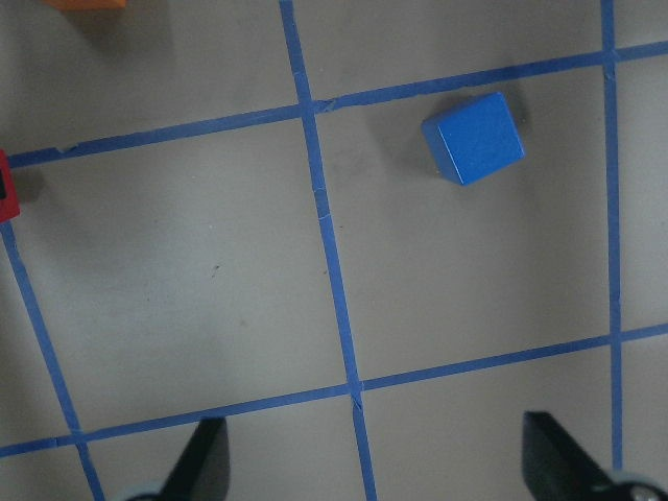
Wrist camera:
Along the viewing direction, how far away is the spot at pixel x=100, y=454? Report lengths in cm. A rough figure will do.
Around 43 cm.
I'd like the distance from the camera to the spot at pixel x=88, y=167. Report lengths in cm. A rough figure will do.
Roughly 37 cm from the viewpoint.
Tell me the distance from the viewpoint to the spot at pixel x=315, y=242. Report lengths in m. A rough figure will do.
It's 0.39 m away.
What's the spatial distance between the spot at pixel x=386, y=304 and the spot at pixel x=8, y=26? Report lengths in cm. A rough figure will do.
approx 35 cm
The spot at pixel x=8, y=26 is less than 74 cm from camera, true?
yep
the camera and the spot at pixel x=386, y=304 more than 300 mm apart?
yep
